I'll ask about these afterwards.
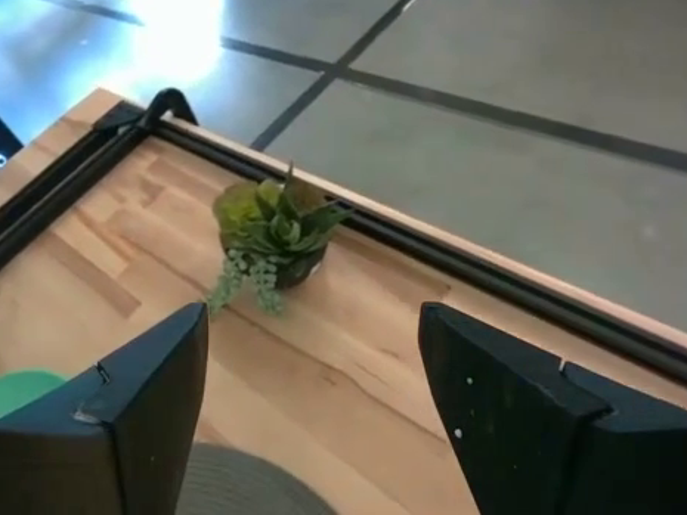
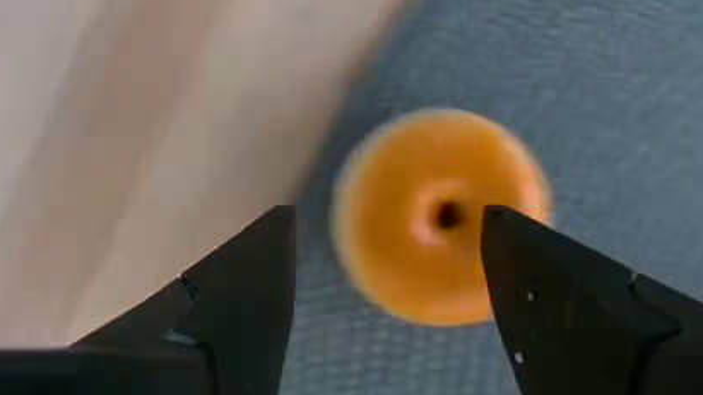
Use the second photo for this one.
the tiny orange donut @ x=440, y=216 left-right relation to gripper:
right
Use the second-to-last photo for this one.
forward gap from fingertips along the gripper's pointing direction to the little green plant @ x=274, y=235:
0.270m
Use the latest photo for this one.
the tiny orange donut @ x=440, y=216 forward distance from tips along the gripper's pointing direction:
0.017m
